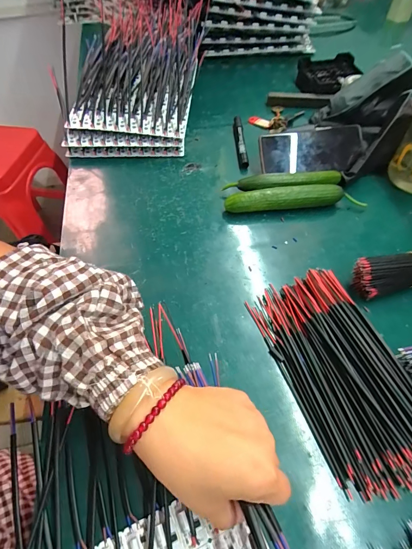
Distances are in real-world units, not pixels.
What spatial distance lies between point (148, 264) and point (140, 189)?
0.476 feet

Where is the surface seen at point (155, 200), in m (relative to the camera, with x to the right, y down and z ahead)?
(-0.076, -0.111, 0.467)

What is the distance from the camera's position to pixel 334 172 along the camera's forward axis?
0.47m

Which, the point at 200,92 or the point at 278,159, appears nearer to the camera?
the point at 278,159

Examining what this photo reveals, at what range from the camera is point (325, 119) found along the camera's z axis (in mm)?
496

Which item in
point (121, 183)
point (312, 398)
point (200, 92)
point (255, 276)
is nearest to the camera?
point (312, 398)

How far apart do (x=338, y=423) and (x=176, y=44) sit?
644 millimetres

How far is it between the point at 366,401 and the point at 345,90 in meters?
0.47

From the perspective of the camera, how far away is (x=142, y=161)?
0.53 m

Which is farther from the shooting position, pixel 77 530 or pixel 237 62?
pixel 237 62

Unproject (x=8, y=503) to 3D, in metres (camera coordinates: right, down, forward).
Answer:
(-0.209, 0.242, 0.328)

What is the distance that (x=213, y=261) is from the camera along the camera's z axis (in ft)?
1.32

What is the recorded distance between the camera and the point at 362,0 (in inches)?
36.92

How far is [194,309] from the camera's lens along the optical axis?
0.36 metres

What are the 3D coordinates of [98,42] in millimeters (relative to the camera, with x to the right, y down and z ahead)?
(-203, -437, 583)

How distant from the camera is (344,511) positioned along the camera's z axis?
257mm

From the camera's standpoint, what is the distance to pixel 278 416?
0.30m

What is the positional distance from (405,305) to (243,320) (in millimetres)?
193

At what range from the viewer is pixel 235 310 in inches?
14.24

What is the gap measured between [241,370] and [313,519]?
0.434 ft

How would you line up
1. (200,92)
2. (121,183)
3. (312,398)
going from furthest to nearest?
(200,92) > (121,183) > (312,398)

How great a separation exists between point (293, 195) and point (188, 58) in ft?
1.21

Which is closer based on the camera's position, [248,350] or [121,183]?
[248,350]
